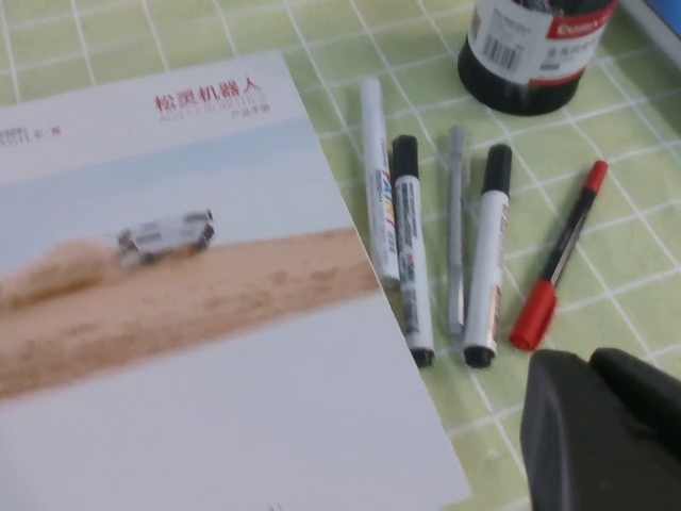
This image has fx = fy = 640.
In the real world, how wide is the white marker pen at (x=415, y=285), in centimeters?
1.5 centimetres
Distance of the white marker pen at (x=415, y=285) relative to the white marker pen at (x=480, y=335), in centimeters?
4.3 centimetres
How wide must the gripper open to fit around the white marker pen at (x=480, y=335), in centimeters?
1.5 centimetres
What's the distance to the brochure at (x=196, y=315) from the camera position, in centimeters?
32.7 centimetres
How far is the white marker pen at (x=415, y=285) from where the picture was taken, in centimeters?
34.5 centimetres
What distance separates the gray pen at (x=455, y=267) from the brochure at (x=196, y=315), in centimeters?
14.4 centimetres
